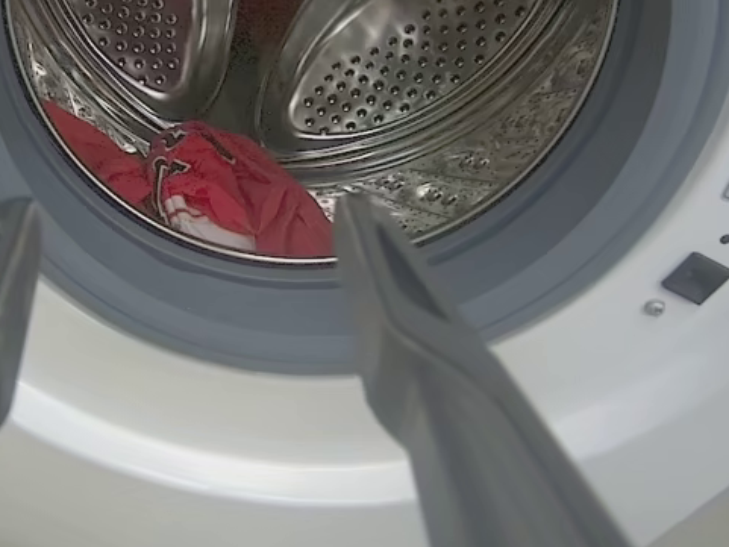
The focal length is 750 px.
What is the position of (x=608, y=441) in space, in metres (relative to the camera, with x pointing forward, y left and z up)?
(0.425, -0.119, -0.083)

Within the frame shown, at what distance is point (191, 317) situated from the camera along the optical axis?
39.1 cm

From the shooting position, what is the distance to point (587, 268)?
0.38 m

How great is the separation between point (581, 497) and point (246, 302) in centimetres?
35.9

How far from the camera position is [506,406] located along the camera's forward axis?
0.08 meters

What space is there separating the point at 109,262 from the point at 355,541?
22.3 cm

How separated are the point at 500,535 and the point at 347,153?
70.8cm

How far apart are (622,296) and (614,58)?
11.3 cm

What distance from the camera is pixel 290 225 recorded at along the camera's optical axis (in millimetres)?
565

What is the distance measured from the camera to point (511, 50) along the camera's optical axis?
0.73 m

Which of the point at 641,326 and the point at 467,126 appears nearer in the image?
the point at 641,326

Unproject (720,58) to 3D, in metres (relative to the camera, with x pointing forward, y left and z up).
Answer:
(0.321, -0.138, 0.086)

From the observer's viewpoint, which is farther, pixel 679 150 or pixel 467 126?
pixel 467 126

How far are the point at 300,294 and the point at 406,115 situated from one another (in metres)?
0.37

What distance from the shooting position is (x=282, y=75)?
2.328 ft

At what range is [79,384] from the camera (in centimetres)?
41.4

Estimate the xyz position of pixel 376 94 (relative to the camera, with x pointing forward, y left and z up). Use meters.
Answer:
(0.736, -0.011, 0.174)

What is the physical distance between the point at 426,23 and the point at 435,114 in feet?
0.30

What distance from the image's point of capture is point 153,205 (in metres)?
0.53

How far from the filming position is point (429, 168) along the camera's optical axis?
2.392ft
